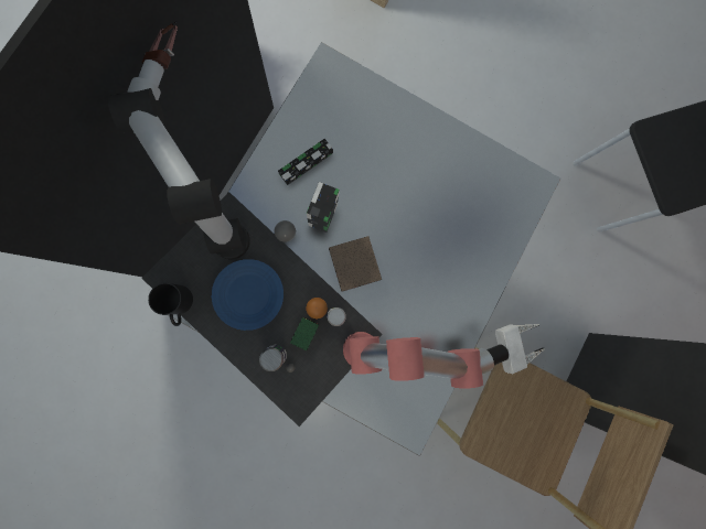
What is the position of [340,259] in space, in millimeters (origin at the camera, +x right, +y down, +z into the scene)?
(-39, -15, 1320)

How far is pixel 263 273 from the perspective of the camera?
1325mm

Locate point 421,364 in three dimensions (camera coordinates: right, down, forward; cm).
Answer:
(16.2, 23.5, 100.1)

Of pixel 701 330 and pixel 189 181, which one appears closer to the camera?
pixel 189 181

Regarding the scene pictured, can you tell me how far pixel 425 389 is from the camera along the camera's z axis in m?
1.33

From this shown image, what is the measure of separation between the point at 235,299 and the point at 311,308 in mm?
244

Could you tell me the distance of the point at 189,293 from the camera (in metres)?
1.28

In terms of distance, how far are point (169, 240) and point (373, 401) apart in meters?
1.17

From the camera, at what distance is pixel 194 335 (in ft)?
6.81

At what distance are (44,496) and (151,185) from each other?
1.58 meters

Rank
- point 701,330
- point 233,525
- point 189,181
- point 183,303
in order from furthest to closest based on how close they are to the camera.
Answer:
1. point 701,330
2. point 233,525
3. point 183,303
4. point 189,181

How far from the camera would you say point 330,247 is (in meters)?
1.32

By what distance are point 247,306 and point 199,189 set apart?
476 mm

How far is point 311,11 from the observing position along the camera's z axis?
2293 millimetres

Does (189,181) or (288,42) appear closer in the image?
(189,181)

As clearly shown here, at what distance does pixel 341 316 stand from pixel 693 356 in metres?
1.34

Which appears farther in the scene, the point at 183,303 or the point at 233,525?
the point at 233,525

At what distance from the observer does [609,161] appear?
2323 millimetres

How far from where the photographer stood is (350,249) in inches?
52.20

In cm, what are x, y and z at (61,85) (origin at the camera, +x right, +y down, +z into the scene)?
(-63.9, -39.2, 93.2)

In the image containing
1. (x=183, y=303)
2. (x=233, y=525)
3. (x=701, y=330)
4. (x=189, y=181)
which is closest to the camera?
(x=189, y=181)

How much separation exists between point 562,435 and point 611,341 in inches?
23.71

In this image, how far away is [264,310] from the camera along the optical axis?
1.32m
